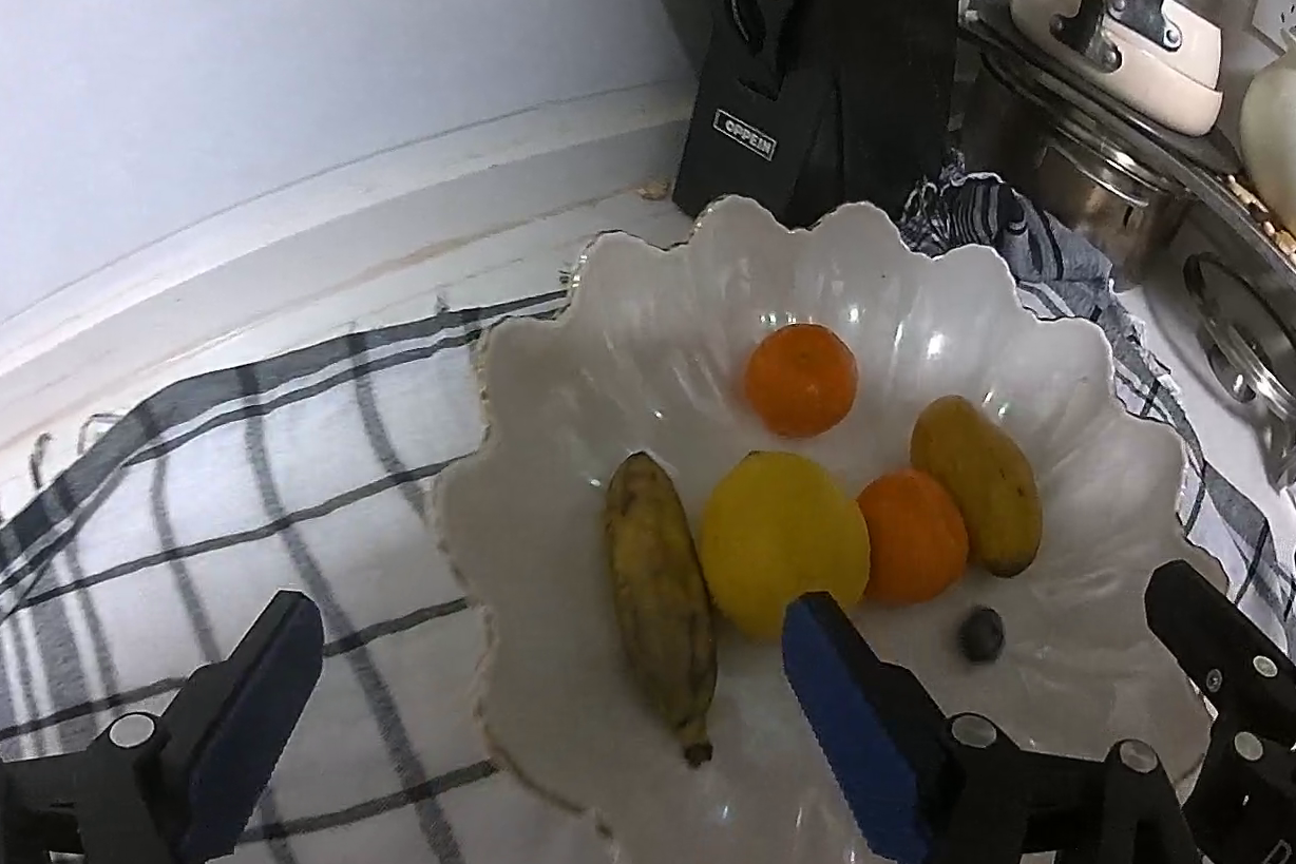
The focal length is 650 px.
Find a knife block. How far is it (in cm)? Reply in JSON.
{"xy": [824, 56], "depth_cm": 23.3}
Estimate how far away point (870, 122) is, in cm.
26.9
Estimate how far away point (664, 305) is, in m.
0.25
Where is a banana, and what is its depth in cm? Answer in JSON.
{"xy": [661, 589], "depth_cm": 19.3}
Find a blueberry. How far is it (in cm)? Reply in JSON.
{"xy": [979, 638], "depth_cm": 18.7}
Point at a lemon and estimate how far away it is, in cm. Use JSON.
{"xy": [782, 541], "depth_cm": 17.9}
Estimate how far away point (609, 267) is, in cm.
23.8
